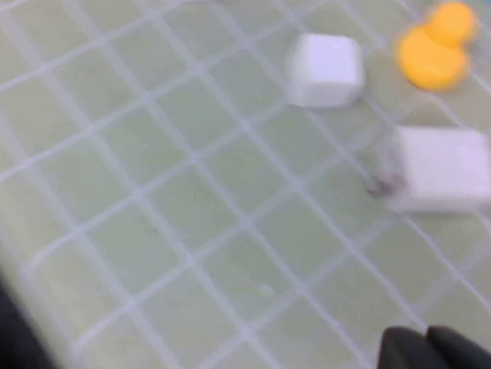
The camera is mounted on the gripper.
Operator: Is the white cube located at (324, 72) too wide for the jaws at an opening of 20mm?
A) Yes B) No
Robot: A) Yes
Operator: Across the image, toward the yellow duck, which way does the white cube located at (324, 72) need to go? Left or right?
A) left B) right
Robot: B) right
